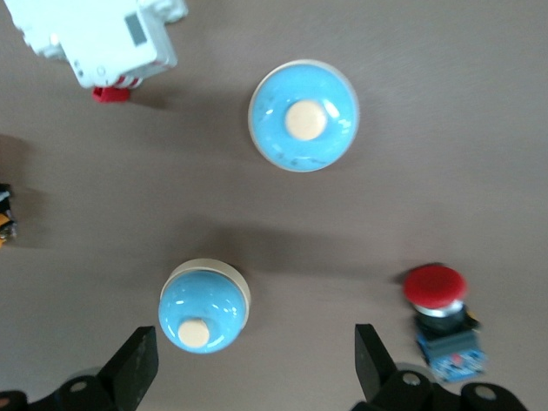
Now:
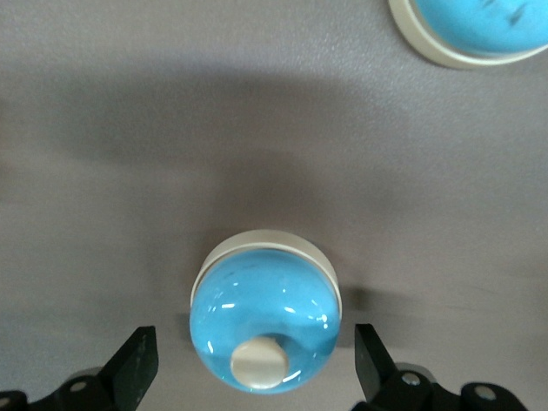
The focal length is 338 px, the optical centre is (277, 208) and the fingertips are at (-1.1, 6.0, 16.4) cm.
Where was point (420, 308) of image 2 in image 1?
[298, 302]
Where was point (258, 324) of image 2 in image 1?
[194, 312]
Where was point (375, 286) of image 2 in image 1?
[269, 290]
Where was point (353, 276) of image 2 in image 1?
[258, 284]
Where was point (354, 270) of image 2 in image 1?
[258, 281]
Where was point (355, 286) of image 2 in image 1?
[260, 290]
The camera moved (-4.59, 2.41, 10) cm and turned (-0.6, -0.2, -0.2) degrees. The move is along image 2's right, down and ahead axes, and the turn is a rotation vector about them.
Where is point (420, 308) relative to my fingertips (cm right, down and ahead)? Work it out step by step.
Match in image 1: (298, 302)
Lens distortion: small
With the camera's turn undone = (298, 302) rotated by (0.6, 0.2, 0.2) degrees = (299, 298)
Disparity in x = 299 - 420 = -121 px
Pixels from centre = 299 - 277 = 22 px
Depth = (focal length · move right - pixels from centre · move ahead) / disparity = (338 · (-4.59) - 22 · 10) / (-121) = (-1551.42 - 220) / (-121) = -1771.42 / (-121) = 14.6 cm
Right of the camera = (x - centre x) · depth / focal length = (420 - 277) · 14.6 / 338 = 6.2 cm
Down from the camera = (y - centre y) · depth / focal length = (308 - 208) · 14.6 / 338 = 4.3 cm
From the fingertips = (right, down, depth) - fingertips = (6.2, 4.3, 14.6) - (-1.1, 6.0, 16.4) = (7.3, -1.7, -1.8) cm
Between the fingers? no
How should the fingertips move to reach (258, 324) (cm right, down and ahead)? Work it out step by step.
Match in image 1: (194, 312)
Lens distortion: small
With the camera's turn undone = (194, 312) rotated by (0.6, 0.2, 0.2) degrees = (195, 308)
Disparity in x = 195 - 258 = -63 px
Pixels from centre = 195 - 277 = -82 px
Depth = (focal length · move right - pixels from centre · move ahead) / disparity = (338 · (-4.59) - (-82) · 10) / (-63) = (-1551.42 - (-820)) / (-63) = -731.42 / (-63) = 11.6 cm
Right of the camera = (x - centre x) · depth / focal length = (258 - 277) · 11.6 / 338 = -0.7 cm
Down from the camera = (y - centre y) · depth / focal length = (324 - 208) · 11.6 / 338 = 4.0 cm
From the fingertips = (right, down, depth) - fingertips = (-0.7, 4.0, 11.6) - (-1.1, 6.0, 16.4) = (0.4, -2.0, -4.8) cm
Between the fingers? no
